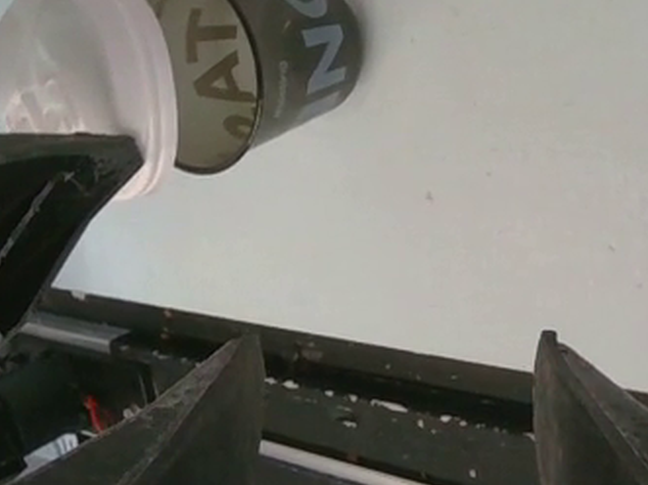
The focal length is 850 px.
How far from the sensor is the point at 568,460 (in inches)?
4.64

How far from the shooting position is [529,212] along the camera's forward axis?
15.08 inches

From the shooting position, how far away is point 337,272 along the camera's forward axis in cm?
47.2

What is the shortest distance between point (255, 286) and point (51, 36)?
239mm

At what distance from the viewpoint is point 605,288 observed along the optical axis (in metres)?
0.370

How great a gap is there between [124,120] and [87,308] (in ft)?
1.271

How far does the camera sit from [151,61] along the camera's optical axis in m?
0.287

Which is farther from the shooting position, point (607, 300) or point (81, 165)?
point (607, 300)

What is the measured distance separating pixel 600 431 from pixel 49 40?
264 millimetres

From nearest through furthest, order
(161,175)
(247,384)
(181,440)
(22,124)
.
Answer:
(181,440) → (247,384) → (161,175) → (22,124)

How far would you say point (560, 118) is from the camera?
36.0 centimetres

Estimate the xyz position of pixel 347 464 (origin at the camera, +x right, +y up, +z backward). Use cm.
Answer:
(1.5, -13.5, -51.2)

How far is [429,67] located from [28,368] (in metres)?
0.411

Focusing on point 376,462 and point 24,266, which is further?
point 376,462

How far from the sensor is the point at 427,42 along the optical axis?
0.391 metres

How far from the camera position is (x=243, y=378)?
5.32 inches

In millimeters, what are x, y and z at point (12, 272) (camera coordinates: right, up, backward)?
(-91, -9, -258)

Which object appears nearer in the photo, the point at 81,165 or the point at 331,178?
the point at 81,165

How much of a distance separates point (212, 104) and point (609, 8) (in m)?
0.165

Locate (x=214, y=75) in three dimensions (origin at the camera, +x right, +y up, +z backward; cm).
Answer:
(-4.3, 6.6, -34.3)

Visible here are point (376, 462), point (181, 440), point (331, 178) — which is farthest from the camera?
point (376, 462)

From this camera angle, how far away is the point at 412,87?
15.89 inches

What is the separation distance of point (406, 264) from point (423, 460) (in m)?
0.116
